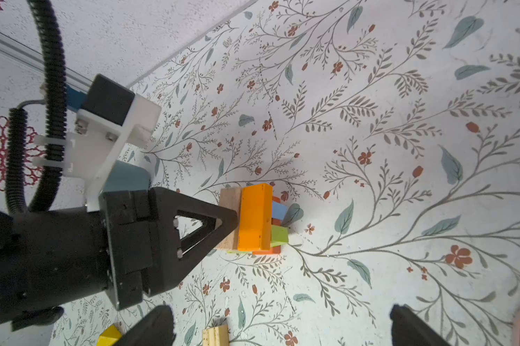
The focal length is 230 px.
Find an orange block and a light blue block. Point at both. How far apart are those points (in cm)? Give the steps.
Orange block: pixel (258, 194), depth ~ 22.1 cm
Light blue block: pixel (279, 210), depth ~ 24.2 cm
Difference in the image plane ~ 2.5 cm
Depth difference = 24.2 - 22.1 = 2.1 cm
Distance = sqrt(difference in the image plane**2 + depth difference**2) = sqrt(2.5**2 + 2.1**2) = 3.3 cm
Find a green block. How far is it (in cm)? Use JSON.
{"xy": [279, 232], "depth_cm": 23.0}
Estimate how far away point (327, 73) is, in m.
0.279
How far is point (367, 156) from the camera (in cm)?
23.0
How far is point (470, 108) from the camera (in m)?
0.191
